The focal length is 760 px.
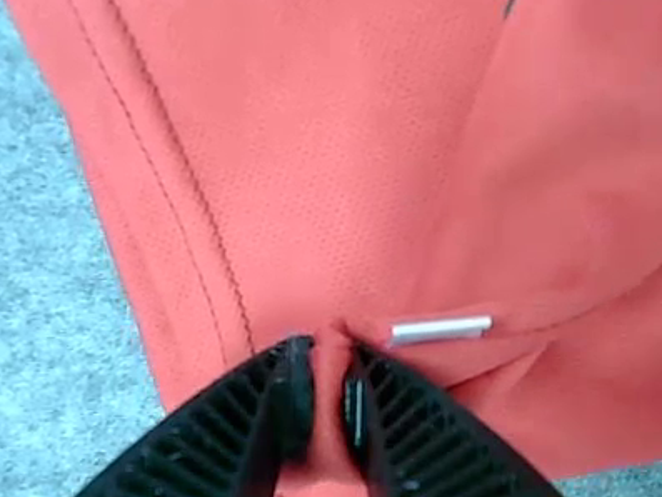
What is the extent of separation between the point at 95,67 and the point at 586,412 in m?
0.113

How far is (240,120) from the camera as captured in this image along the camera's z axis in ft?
0.457

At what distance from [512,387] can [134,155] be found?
0.084m

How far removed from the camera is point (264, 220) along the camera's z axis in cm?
14.4

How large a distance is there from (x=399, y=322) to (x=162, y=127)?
0.185ft

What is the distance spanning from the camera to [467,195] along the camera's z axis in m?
0.136

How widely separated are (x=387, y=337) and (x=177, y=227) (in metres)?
0.045

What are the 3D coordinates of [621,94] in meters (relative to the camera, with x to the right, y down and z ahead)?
(0.049, -0.026, 0.125)

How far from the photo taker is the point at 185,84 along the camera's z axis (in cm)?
13.7

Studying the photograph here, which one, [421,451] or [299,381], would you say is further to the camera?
[299,381]

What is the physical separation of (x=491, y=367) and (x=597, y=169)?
0.042 meters

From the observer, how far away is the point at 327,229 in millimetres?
143

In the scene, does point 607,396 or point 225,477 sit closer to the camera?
point 225,477

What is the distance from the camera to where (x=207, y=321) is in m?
0.151

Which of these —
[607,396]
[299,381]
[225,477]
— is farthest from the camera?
[607,396]

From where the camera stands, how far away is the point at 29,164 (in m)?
0.158

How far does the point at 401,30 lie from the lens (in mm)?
133

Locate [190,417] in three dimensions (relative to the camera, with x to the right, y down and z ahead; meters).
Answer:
(-0.020, 0.024, 0.107)

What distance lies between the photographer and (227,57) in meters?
0.135

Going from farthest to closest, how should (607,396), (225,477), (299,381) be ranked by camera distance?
(607,396), (299,381), (225,477)

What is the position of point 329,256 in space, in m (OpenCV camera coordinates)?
(0.000, 0.001, 0.144)

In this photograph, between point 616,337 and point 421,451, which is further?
point 616,337

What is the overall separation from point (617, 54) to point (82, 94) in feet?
0.305
